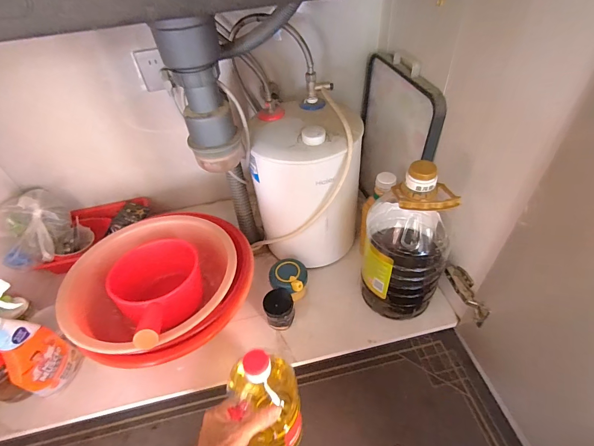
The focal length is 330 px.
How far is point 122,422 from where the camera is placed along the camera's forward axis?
676 mm

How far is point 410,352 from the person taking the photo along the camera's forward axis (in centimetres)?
74.0

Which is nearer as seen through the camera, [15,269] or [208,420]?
[208,420]

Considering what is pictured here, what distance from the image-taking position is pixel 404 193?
53.5 centimetres

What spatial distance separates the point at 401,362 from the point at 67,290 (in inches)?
27.69

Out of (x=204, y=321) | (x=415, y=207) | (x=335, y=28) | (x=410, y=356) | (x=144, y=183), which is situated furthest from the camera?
(x=144, y=183)

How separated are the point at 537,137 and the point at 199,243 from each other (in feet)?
2.17

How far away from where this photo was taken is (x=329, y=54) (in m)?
0.84

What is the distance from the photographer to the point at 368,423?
0.65 meters

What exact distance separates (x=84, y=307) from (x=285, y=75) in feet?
2.23

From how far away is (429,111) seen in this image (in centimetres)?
61.6

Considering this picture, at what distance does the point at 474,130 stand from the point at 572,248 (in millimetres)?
222

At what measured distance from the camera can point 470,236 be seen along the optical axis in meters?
0.59

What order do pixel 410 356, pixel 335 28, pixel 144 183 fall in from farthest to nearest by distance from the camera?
pixel 144 183, pixel 335 28, pixel 410 356

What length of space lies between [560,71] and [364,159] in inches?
21.67

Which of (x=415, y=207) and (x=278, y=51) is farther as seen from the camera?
(x=278, y=51)

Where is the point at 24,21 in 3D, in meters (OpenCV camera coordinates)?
(-0.216, -0.160, 0.261)

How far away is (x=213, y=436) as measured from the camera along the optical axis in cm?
38.9

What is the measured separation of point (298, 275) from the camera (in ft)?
2.37

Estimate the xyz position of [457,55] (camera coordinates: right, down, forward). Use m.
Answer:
(0.264, -0.273, 0.539)

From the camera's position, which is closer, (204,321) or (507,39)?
(507,39)

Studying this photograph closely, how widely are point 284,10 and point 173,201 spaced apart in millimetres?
761

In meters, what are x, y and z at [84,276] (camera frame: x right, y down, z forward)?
(-0.429, 0.108, 0.665)
